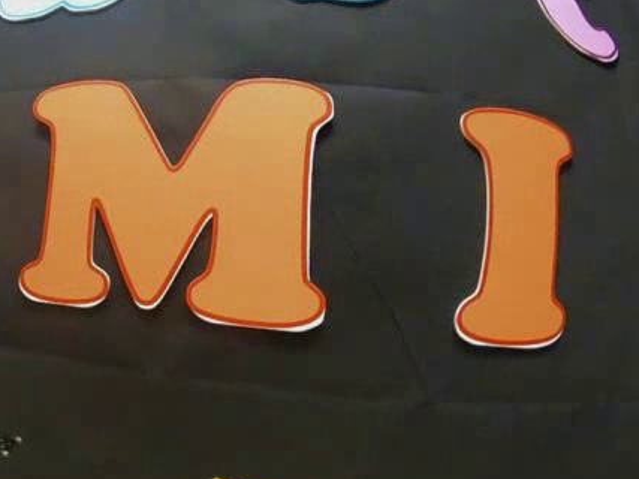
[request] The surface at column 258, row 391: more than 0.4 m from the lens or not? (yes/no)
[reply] Yes.
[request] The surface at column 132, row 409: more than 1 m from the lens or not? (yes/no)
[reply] No.
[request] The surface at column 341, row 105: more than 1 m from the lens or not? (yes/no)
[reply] No.
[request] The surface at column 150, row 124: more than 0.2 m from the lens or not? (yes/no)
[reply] Yes.
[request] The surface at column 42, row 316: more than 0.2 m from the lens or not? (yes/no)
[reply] Yes.
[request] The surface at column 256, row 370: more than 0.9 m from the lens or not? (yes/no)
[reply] No.
